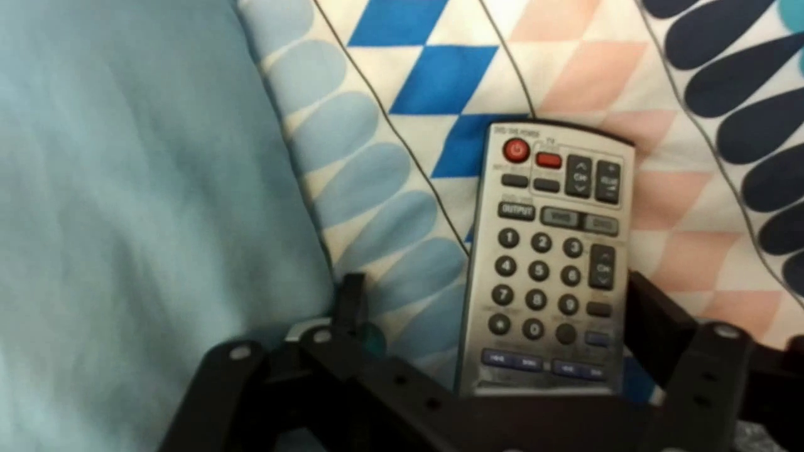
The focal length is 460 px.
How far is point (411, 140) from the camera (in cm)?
15.0
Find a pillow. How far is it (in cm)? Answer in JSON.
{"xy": [163, 261], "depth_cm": 10.2}
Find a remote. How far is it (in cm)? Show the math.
Pixel: (548, 264)
Opposite edges: (471, 256), (627, 264)
Size in the image = √((627 − 471)² + (264 − 256)²) = 156 px
Real size ≈ 4.9 cm
Depth = focal length × real size ÷ size in the image = 460 × 4.9 ÷ 156 = 14.4 cm
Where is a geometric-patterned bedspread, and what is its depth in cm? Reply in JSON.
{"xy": [394, 73], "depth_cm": 14.8}
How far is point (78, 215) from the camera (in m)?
0.10
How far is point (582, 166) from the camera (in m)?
0.15
